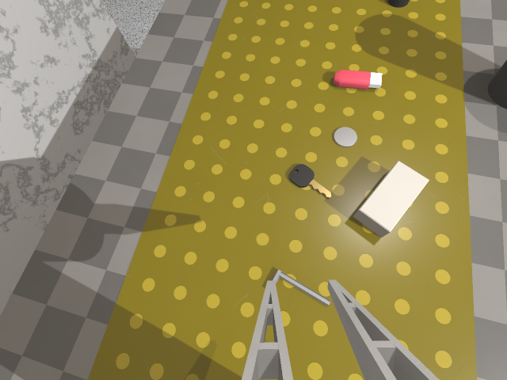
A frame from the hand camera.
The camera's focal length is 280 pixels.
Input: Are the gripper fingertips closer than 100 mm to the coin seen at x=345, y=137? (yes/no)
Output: No.
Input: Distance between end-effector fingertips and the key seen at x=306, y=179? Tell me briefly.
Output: 134 mm away.
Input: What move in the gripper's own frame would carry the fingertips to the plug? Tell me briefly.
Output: Head 87 mm right, 132 mm up and 177 mm forward.
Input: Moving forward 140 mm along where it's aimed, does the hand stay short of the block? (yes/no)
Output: No.
